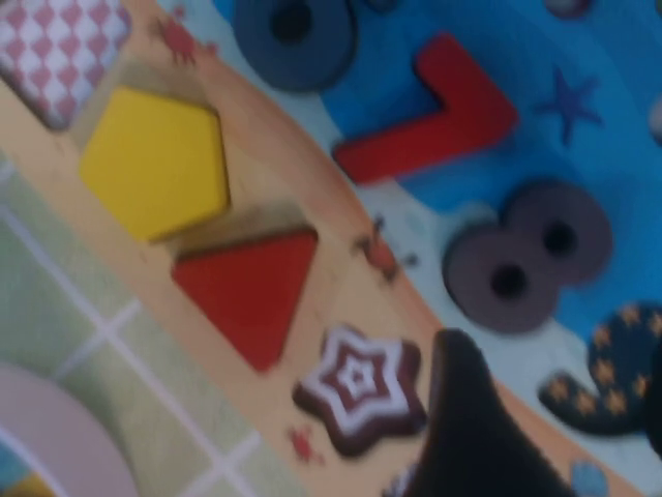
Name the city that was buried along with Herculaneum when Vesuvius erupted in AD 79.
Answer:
Pompeii was buried along with Herculaneum by the eruption.
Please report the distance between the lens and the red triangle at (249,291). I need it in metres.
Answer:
approx. 0.154m
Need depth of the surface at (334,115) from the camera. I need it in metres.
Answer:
approx. 0.147m
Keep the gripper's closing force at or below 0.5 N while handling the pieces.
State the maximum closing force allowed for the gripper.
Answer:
0.5 N
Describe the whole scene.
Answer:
A colourful puzzle board with a printed beach and sea holds number pieces and shape pieces. The shapes run along the sandy strip and the numbers lie along the blue water, with small crabs and a starfish printed around them. A pale green surface with white grid lines shows at the lower left.
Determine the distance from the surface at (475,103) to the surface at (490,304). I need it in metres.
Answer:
approx. 0.046m
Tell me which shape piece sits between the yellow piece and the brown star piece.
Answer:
The red triangle
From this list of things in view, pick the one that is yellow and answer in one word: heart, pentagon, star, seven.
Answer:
Pentagon
